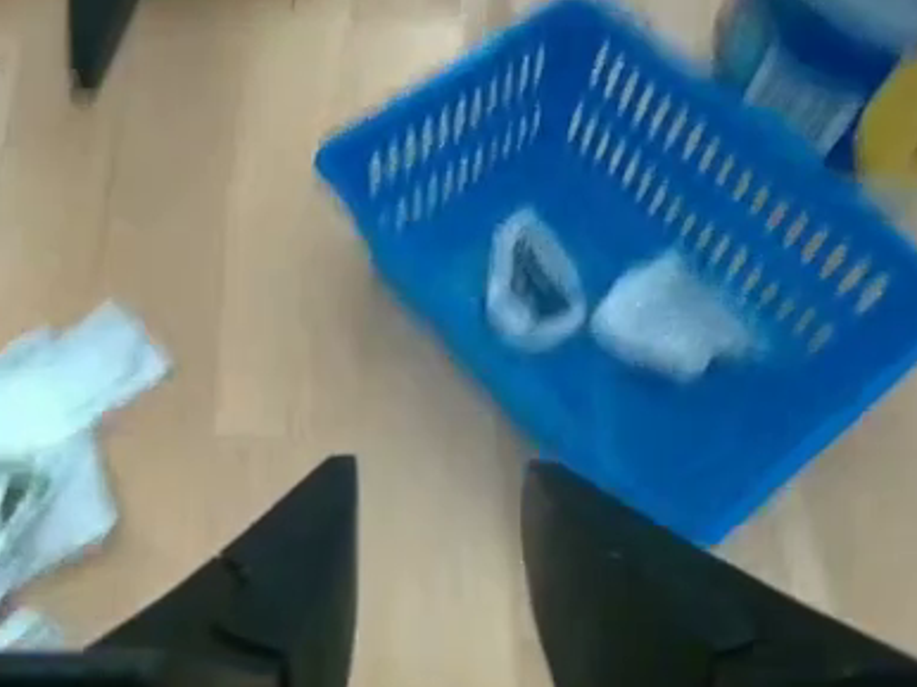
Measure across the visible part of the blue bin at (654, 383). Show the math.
True size ≈ 15.4 cm
Opposite edges: (463, 57), (827, 445)
Apparent size = √((827 − 463)² + (445 − 57)²) = 532 px
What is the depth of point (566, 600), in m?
0.092
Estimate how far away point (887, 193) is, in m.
0.273
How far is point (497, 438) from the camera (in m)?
0.252
